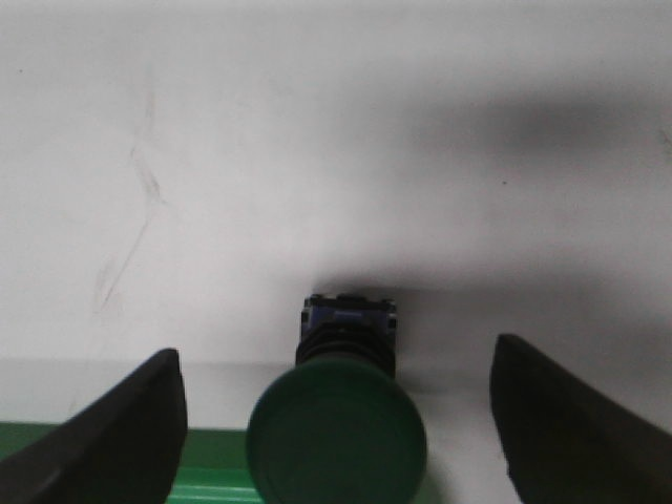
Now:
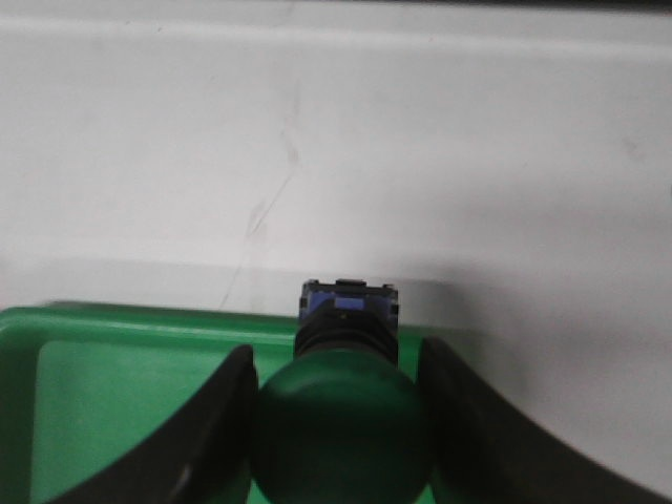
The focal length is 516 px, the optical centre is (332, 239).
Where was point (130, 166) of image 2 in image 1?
out of view
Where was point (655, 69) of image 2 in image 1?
out of view
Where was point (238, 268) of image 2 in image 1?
[86, 360]
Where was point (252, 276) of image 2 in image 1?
[107, 372]
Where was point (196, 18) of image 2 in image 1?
out of view
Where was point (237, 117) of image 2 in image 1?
[61, 131]
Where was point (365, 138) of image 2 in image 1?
[259, 153]
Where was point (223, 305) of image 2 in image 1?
[69, 415]
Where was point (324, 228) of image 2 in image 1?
[209, 294]
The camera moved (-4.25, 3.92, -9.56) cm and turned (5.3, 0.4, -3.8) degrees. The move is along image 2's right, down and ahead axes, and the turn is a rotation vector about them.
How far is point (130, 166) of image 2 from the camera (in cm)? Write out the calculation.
In image 1: out of view, so can't triangulate
Estimated depth ≈ 28.3 cm
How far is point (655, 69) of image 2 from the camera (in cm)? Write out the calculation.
In image 1: out of view, so can't triangulate
Estimated depth ≈ 26.5 cm
